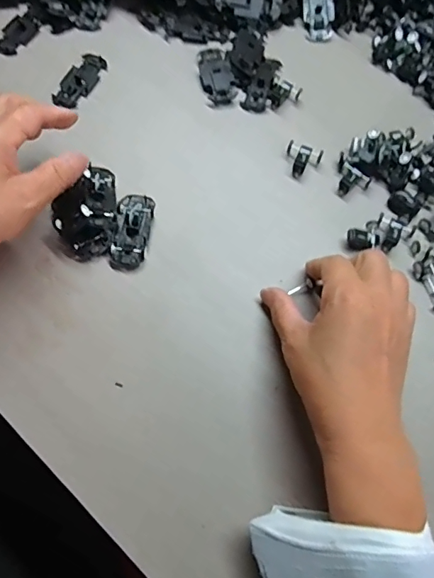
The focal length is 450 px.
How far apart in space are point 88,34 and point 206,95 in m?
0.14

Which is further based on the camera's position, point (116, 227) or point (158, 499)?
point (116, 227)

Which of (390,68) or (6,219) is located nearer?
(6,219)

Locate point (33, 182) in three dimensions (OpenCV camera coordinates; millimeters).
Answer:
(-126, -73, 315)

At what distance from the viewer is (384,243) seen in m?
0.38

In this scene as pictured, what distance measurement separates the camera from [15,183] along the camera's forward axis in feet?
1.00

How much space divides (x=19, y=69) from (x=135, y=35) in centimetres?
11.8

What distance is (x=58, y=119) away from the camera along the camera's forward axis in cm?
35.1

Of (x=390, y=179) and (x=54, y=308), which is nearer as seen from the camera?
(x=54, y=308)

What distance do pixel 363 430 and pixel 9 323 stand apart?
259 millimetres

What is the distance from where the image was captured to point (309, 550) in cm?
24.0

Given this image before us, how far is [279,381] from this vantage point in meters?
0.33

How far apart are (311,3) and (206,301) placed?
1.107 feet

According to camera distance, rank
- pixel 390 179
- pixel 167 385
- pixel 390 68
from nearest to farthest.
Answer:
pixel 167 385, pixel 390 179, pixel 390 68

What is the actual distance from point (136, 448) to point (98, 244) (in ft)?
0.53

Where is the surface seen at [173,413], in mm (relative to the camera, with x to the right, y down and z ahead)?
(-33, 93, 333)

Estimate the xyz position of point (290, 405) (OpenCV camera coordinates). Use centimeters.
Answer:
(5.2, 8.4, 32.3)

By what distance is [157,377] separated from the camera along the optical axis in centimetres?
34.0

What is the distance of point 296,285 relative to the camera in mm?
362

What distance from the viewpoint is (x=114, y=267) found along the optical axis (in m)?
0.36

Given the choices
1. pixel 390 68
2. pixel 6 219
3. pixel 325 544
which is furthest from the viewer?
pixel 390 68

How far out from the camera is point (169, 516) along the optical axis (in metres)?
0.30

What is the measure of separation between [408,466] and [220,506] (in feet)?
0.42
